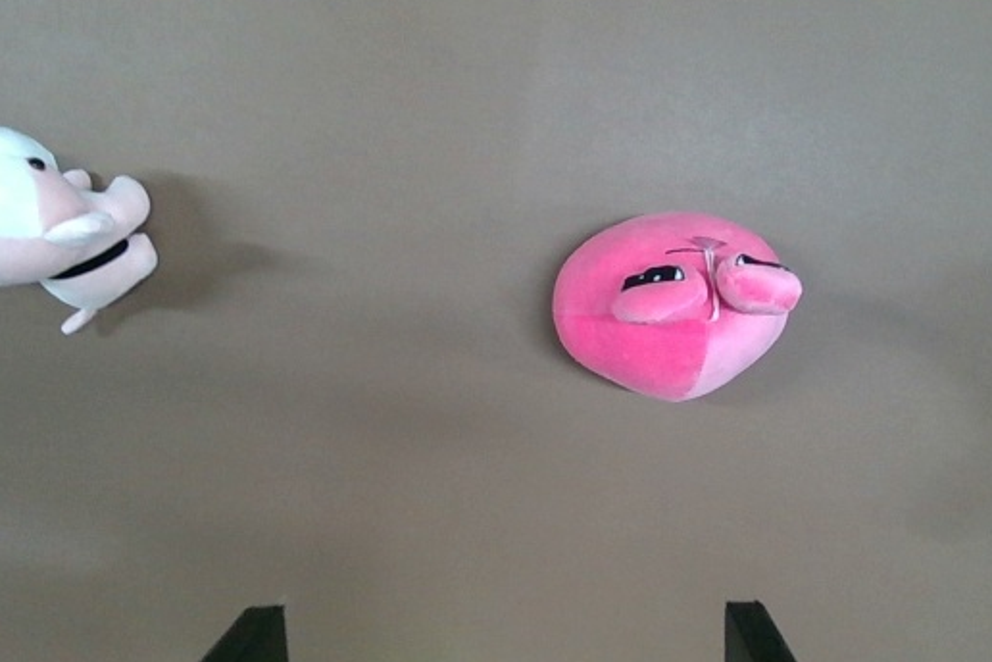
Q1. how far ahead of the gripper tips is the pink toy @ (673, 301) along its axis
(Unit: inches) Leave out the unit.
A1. 13.7

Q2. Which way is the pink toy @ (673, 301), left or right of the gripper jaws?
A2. right

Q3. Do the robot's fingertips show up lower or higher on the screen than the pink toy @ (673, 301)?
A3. lower

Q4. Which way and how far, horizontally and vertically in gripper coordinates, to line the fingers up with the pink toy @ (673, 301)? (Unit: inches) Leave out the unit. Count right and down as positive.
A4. [3.7, -1.9]

